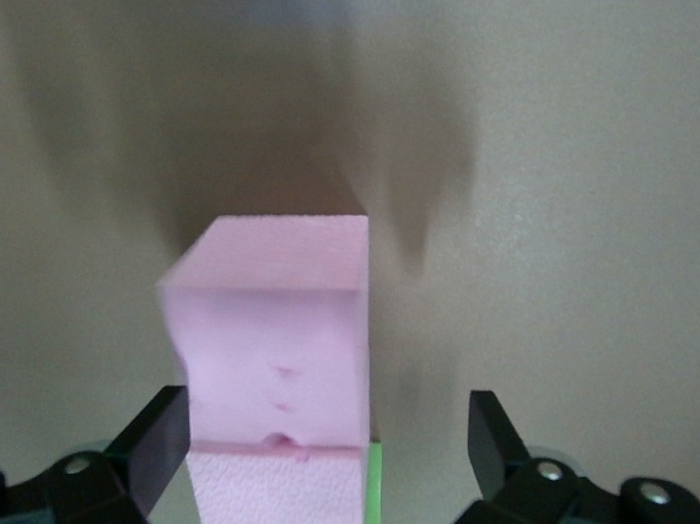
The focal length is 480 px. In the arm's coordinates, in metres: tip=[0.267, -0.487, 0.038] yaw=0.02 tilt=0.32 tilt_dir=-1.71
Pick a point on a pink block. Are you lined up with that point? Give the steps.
Pink block: pixel (264, 300)
Where the gripper would land: (330, 414)
Error right in the picture: about -0.015 m
Error up in the picture: about 0.053 m
Picture right, in the arm's axes = (cos(yaw), sin(yaw)) = (cos(0.02), sin(0.02)) = (1.000, 0.020)
Picture up, in the arm's axes = (-sin(yaw), cos(yaw)) = (-0.020, 1.000)
Move = error right * picture right + error up * picture up = -0.015 * (1.000, 0.020) + 0.053 * (-0.020, 1.000) = (-0.016, 0.053) m
Goal = tip + move = (0.267, -0.487) + (-0.016, 0.053) = (0.251, -0.434) m
Distance to move = sqrt((-0.016)^2 + 0.053^2) = 0.055 m
Lined up (within 0.02 m)? 0.055 >= 0.02, so no
